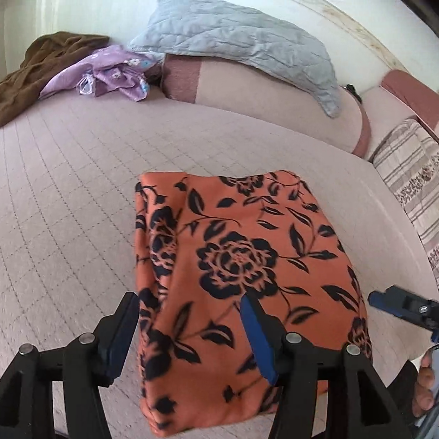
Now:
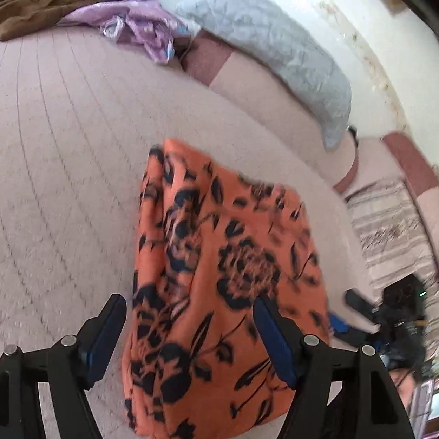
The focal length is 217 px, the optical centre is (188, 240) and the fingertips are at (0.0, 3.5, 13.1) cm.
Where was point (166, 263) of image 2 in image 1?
[153, 272]
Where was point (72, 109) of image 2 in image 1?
[73, 172]
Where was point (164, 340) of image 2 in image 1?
[151, 330]
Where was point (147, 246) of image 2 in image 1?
[140, 263]
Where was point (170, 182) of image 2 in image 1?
[147, 210]
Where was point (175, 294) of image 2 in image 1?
[161, 293]
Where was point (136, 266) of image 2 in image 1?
[138, 280]
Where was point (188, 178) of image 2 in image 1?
[158, 201]
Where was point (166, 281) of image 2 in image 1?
[157, 285]
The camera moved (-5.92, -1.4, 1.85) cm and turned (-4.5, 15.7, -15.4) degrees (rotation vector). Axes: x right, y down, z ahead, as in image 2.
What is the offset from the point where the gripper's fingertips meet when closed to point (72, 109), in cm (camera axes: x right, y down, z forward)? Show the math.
In image 1: (73, 172)
Lens distortion: too large to triangulate
Depth ~ 17.9 cm
Right of the camera ~ -12.6 cm
Down from the camera ~ -14.2 cm
Offset = (right, down, depth) - fingertips = (-12.6, -14.2, 17.9) - (0.0, 3.5, 13.1) = (-12.6, -17.7, 4.8) cm
Between the fingers? no
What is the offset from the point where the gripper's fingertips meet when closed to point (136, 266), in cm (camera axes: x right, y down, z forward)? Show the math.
In image 1: (138, 280)
Lens distortion: small
Without the rotation = (138, 280) rotated by (4.5, -15.7, 15.4) degrees = (63, 242)
Disparity in x = 63 - 136 = -73 px
Pixels from centre = 63 - 188 = -125 px
Depth = (focal length * move right - pixels from centre * move ahead) / disparity = (217 * (-5.92) - (-125) * 1.85) / (-73) = (-1284.64 - (-231.25)) / (-73) = -1053.39 / (-73) = 14.4 cm
Right of the camera = (x - centre x) * depth / focal length = (136 - 188) * 14.4 / 217 = -3.5 cm
Down from the camera = (y - centre y) * depth / focal length = (266 - 240) * 14.4 / 217 = 1.7 cm
Offset = (right, down, depth) - fingertips = (-3.5, 1.7, 14.4) - (0.0, 3.5, 13.1) = (-3.5, -1.8, 1.3) cm
Between the fingers? no
